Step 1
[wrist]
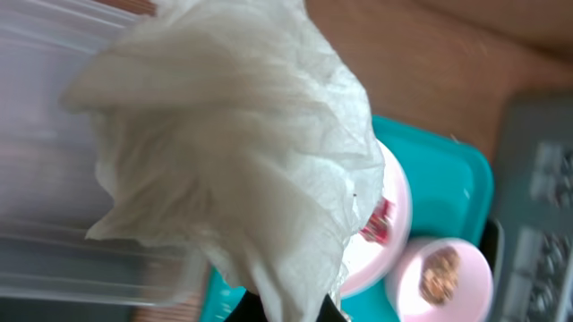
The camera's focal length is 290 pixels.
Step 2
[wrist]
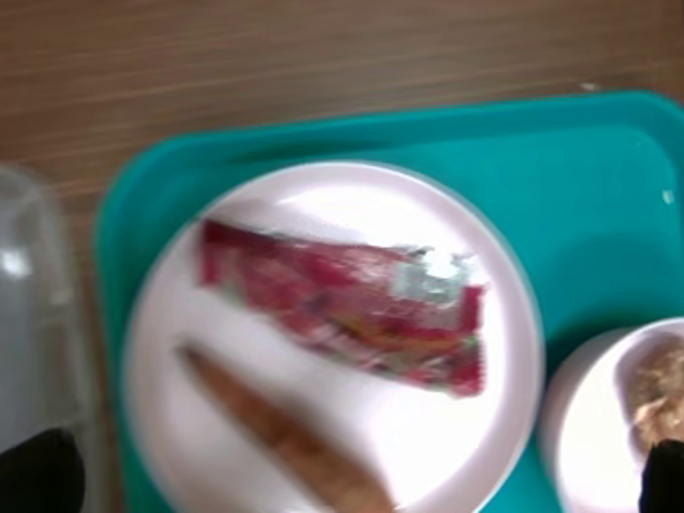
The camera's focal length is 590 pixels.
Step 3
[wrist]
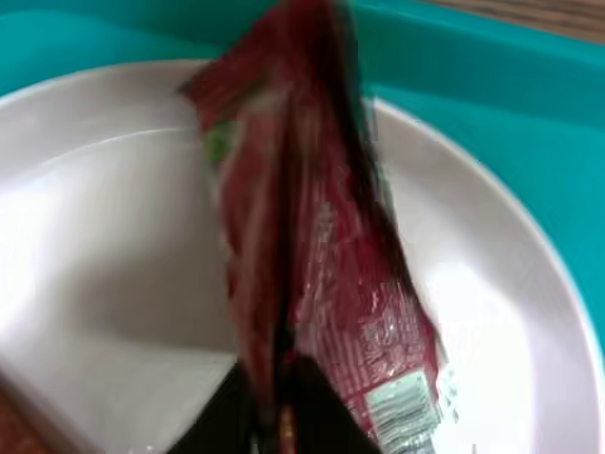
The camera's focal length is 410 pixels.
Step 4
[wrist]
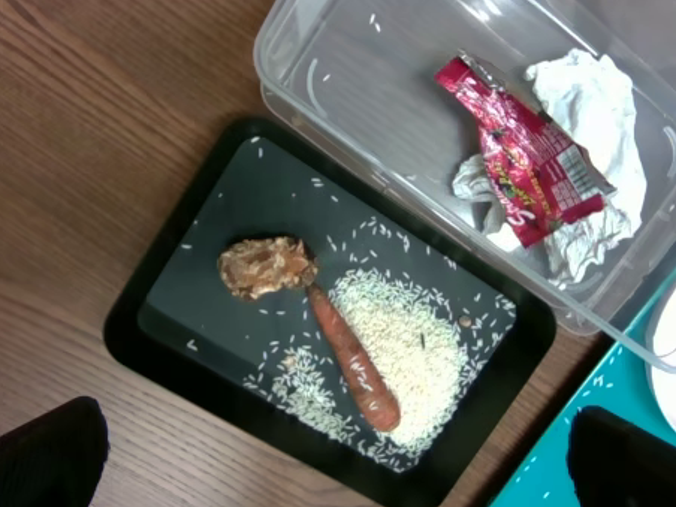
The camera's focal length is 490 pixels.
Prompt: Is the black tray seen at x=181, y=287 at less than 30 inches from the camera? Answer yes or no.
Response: yes

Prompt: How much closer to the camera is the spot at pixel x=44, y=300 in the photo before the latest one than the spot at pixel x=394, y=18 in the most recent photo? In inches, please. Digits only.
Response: 9.4

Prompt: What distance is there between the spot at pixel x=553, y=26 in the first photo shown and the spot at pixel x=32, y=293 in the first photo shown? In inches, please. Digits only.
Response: 23.7

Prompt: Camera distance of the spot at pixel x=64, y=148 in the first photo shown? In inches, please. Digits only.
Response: 10.3

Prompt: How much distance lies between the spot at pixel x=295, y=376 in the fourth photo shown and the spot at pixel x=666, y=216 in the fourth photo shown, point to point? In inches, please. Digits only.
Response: 12.5

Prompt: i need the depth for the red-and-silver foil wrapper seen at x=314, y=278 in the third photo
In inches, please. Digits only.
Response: 3.8

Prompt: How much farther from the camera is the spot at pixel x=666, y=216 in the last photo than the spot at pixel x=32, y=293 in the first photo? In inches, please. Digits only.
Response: 4.6

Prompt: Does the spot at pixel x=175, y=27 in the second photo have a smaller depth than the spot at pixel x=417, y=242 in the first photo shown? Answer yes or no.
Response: yes

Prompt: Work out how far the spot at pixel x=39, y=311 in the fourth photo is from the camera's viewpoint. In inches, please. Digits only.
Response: 13.6

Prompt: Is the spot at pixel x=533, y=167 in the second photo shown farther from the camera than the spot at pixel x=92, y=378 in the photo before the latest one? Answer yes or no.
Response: yes

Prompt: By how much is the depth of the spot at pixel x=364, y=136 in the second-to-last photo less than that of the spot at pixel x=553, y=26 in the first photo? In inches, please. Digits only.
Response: 9.0

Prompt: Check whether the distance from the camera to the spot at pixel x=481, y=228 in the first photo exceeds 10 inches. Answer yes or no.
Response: yes

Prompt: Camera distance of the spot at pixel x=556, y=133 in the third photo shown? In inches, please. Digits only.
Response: 4.5

